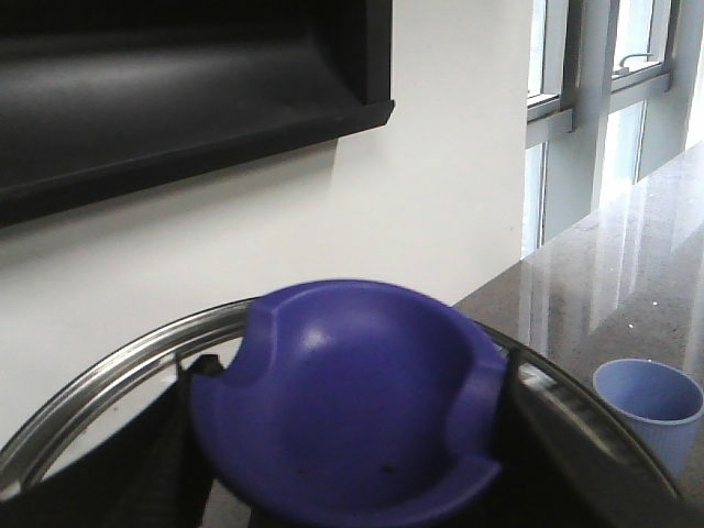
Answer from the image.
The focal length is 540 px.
how far away is the dark shelf at pixel x=186, y=100 from the camera in this shot
[centimetres] Number only.
39.6
Tell me the distance from the viewpoint to the spot at x=438, y=450. [centimetres] Number only.
10.0
Find the depth of the spot at x=596, y=41. [centimetres] Number only.
150.8
Which lies at the greater depth: the spot at x=376, y=289 or the spot at x=573, y=263?
spot at x=573, y=263
From the viewpoint of this shot, is the spot at x=392, y=265 under 150 centimeters away?
yep
